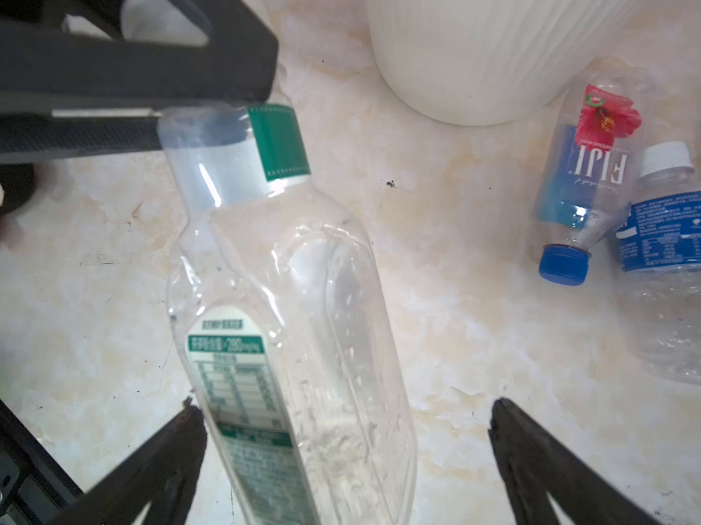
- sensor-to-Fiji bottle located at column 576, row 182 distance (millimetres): 220
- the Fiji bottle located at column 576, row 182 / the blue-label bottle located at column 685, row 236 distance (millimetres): 71
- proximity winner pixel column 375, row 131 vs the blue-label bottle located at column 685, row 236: blue-label bottle located at column 685, row 236
